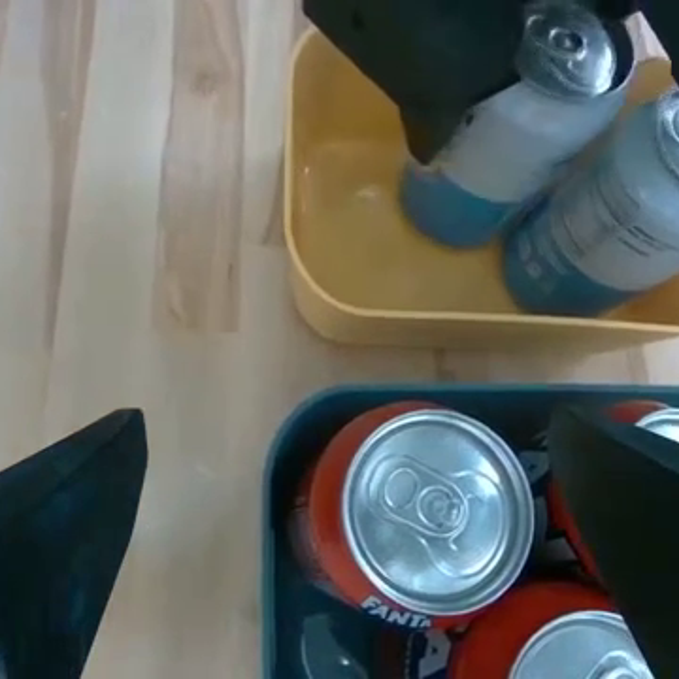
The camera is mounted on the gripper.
lateral correction for the silver can at <583, 647>	right
claw tip to the white-and-blue soda can at <672, 197> distance (m)	0.175
TCP to the silver can at <583, 647> along tool axis (m)	0.025
up/down move to align with the silver can at <583, 647> (tool frame) (m; use signs: + is down)	0.077
